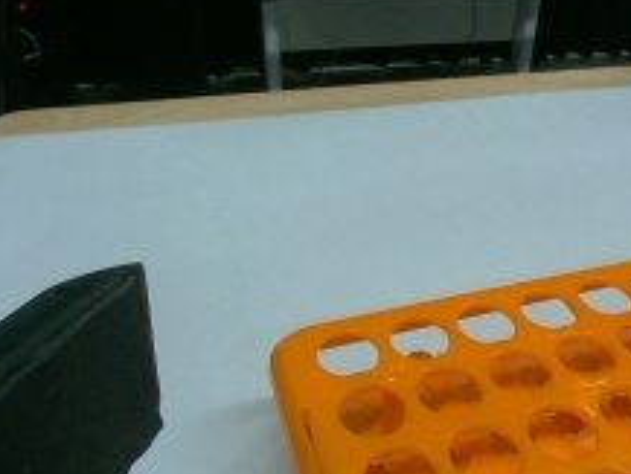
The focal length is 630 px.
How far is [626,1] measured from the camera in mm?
2331

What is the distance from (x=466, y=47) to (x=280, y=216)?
6.959 feet

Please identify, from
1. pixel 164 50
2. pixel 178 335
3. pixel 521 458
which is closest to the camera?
pixel 521 458

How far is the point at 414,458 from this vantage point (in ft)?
0.507

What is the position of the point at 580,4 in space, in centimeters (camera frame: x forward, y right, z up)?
(229.6, 99.9, 87.9)

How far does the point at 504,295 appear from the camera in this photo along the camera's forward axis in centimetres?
20.4

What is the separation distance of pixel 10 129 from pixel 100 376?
1.518 ft

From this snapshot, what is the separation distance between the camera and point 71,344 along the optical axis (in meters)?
0.072

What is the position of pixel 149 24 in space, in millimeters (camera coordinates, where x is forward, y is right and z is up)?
(1738, -423, 551)

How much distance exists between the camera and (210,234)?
1.083ft

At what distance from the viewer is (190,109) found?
517 mm

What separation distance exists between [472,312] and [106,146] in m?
0.294

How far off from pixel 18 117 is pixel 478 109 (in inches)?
13.50

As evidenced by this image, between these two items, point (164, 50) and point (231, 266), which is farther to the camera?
point (164, 50)

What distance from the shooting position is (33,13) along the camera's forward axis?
6.268 ft

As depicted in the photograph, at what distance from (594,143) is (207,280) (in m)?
0.277

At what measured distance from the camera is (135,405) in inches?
3.24

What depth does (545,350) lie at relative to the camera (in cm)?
18.1

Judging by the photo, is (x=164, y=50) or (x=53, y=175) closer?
(x=53, y=175)

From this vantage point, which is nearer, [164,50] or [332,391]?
[332,391]

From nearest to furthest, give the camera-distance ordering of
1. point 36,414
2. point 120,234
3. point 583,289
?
1. point 36,414
2. point 583,289
3. point 120,234

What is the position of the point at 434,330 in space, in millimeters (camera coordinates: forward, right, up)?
(199, 39, -30)

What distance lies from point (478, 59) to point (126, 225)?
2187 mm
